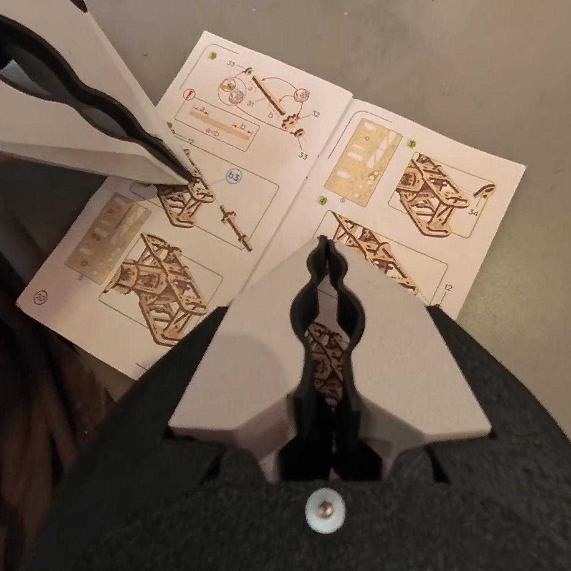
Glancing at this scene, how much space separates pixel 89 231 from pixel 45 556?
0.490 ft

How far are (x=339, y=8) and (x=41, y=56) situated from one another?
0.138 meters

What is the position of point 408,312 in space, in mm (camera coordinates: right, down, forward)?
(35, 7, 90)

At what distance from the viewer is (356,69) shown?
6.49 inches

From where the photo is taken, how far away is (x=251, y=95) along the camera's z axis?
0.173 meters

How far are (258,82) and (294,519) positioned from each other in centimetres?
18.6

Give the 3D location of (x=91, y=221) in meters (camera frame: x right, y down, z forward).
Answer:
(-0.091, -0.032, 0.177)

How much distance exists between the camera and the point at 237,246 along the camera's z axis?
0.529 feet

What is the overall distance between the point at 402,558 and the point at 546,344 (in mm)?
127

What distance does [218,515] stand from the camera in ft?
0.169

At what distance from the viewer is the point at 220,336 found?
89 mm

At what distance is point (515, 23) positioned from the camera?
15.3cm

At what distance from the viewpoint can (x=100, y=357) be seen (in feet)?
0.537

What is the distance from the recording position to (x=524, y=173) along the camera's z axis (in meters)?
0.141

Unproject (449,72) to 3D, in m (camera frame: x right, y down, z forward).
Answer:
(0.082, -0.106, 0.155)

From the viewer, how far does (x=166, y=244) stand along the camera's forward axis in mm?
168
